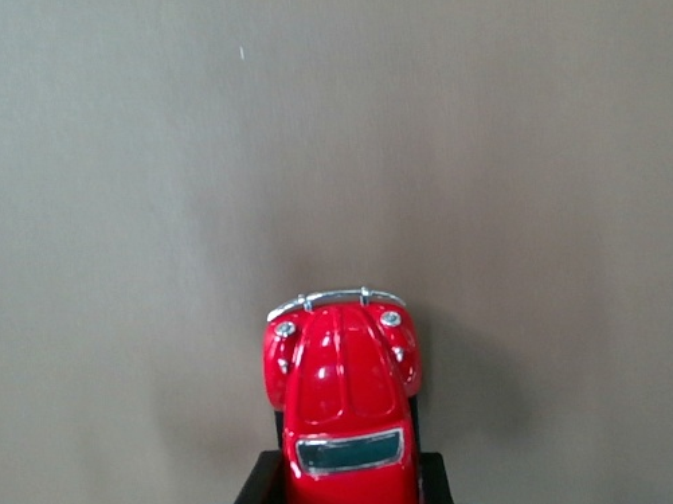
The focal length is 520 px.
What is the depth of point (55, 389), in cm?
16.0
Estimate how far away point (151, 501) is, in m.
0.167
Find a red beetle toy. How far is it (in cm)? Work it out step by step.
Location: (344, 456)
Edge pixels: (282, 446), (416, 442)
Apparent span = √((416 - 282)² + (446 - 442)²) = 134 px
Actual span ≈ 3.6 cm
Depth = focal length × actual span / apparent span = 520 × 3.6 / 134 = 14.0 cm
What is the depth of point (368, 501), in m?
0.138
